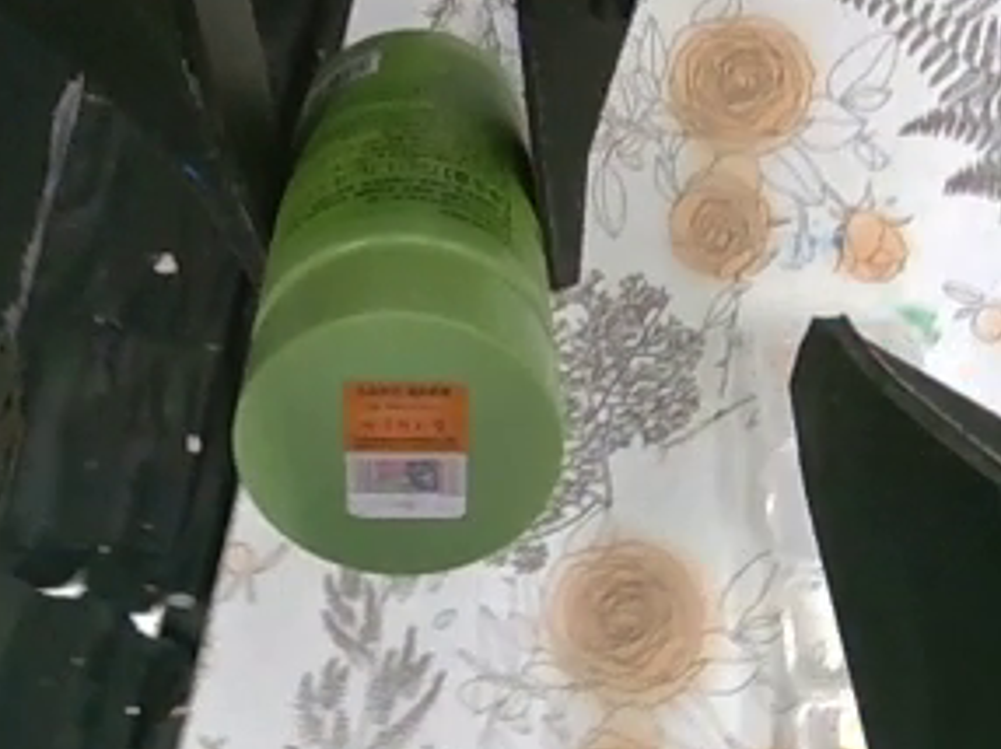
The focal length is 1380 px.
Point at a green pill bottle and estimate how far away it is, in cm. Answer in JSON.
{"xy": [400, 435], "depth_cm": 20.3}
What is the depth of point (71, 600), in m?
0.38
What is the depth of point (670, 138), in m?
0.38
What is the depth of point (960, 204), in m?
0.36
